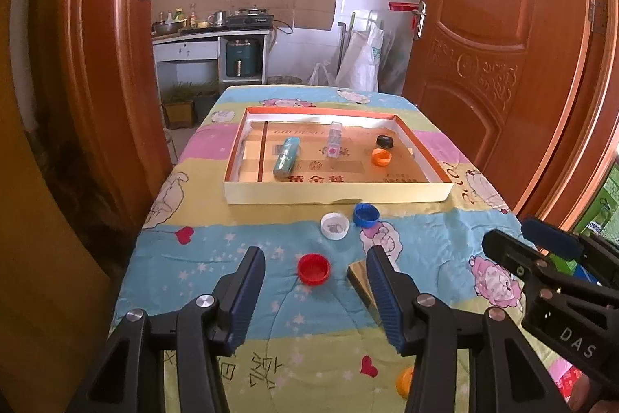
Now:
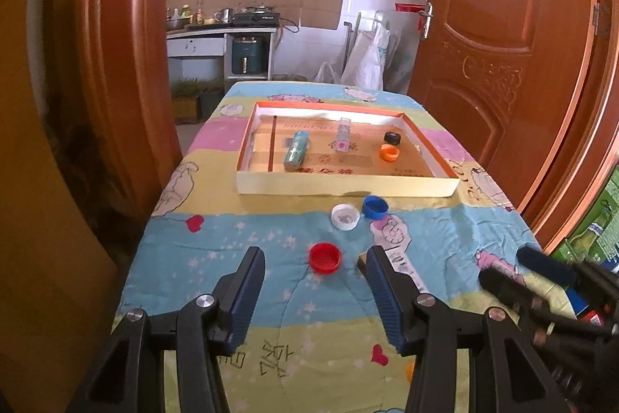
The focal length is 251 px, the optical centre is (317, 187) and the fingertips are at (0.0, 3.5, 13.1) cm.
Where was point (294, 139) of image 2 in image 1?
[284, 146]
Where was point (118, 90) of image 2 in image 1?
[104, 103]
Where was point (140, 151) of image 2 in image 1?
[128, 163]
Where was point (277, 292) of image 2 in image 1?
[266, 304]
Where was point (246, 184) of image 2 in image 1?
[234, 195]
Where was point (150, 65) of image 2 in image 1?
[136, 75]
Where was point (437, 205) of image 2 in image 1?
[430, 210]
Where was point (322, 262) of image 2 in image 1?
[310, 274]
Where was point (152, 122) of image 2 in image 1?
[140, 132]
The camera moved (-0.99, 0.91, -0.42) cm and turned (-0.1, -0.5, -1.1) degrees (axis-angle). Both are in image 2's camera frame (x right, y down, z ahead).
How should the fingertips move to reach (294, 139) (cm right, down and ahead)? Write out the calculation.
In image 1: (284, 146)
Lens distortion: small
Corrected for the turn = (284, 146) rotated by (0.1, 0.5, 1.1) degrees = (287, 145)
Parallax in x = 287 − 294 = -7 px, too small to triangulate
Depth by eye ≈ 37.2 cm
Right of the camera = (x − centre x) × depth ÷ focal length = (294 − 317) × 37.2 ÷ 251 = -3.4 cm
Down from the camera = (y − centre y) × depth ÷ focal length = (139 − 187) × 37.2 ÷ 251 = -7.1 cm
Offset = (right, down, depth) − fingertips = (-3.4, -7.1, 37.2) − (0.0, 3.5, 13.1) = (-3.4, -10.6, 24.1) cm
If I closed now, would that point be between the fingertips? no
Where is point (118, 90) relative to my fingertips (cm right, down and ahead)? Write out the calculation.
In image 1: (104, 103)
Lens distortion: too large to triangulate
Depth by eye ≈ 17.2 cm
Right of the camera ≈ -19.3 cm
Down from the camera ≈ -9.4 cm
Offset = (right, down, depth) − fingertips = (-19.3, -9.4, 17.2) − (0.0, 3.5, 13.1) = (-19.3, -12.9, 4.1) cm
If I closed now, would that point be between the fingertips? no
